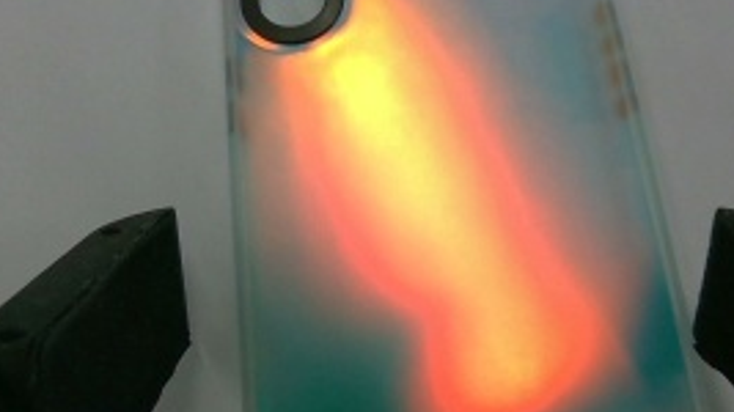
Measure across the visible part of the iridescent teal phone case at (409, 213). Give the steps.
Physical size ≈ 7.9 cm
Edge pixels: (236, 226), (653, 196)
Apparent size = √((653 − 236)² + (226 − 196)²) = 418 px
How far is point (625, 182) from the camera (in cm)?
11.5
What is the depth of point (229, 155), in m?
0.12
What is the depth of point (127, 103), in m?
0.12
